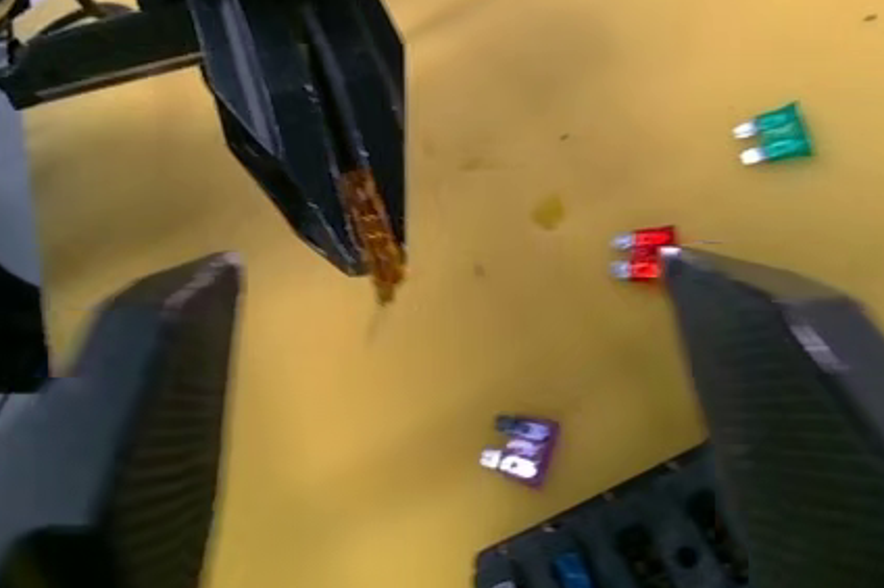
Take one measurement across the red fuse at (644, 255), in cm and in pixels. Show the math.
Real span: about 1.6 cm
Edge pixels: (644, 228), (644, 280)
Span in pixels = 280 - 228 = 52 px
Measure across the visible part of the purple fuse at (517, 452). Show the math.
Real span: about 1.6 cm
Edge pixels: (509, 477), (529, 418)
Span in pixels = sqrt((529 - 509)^2 + (477 - 418)^2) = 62 px
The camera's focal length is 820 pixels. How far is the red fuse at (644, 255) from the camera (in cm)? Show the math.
Depth = focal length * real span / span in pixels = 820 * 1.6 / 52 = 25.2 cm
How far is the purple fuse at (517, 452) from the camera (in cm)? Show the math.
Depth = focal length * real span / span in pixels = 820 * 1.6 / 62 = 21.2 cm
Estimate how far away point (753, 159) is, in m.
0.244
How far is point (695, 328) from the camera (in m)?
0.100
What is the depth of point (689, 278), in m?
0.100
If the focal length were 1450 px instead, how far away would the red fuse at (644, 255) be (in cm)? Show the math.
Depth = focal length * real span / span in pixels = 1450 * 1.6 / 52 = 44.6 cm
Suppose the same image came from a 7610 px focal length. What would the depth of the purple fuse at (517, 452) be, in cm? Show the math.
Depth = focal length * real span / span in pixels = 7610 * 1.6 / 62 = 196.4 cm
